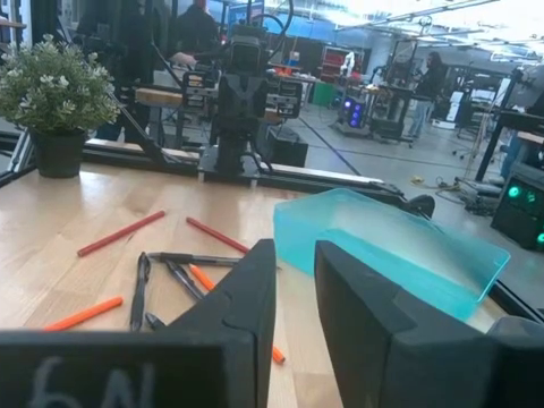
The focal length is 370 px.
Along the approach direction, how far is the black pen located at (x=178, y=271) past the fingertips?
[A] 14.3 centimeters [B] 27.3 centimeters [C] 52.2 centimeters [D] 99.7 centimeters
Answer: [B]
How far is the orange pencil located at (x=201, y=277) displaced sideways from the gripper fingers?
[A] right by 7.3 centimeters [B] left by 7.3 centimeters
Answer: [B]
image from the wrist: is it up or down to get on the black pen located at (x=178, y=271)
[A] down [B] up
Answer: [A]
How far to the left or right of where the gripper is pointing is the black pen located at (x=178, y=271)?
[A] right by 9.9 centimeters [B] left by 9.9 centimeters
Answer: [B]
what depth is the orange pencil located at (x=201, y=277) at
[A] 23.4 centimeters [B] 76.8 centimeters [C] 139.1 centimeters [D] 42.4 centimeters
Answer: [D]
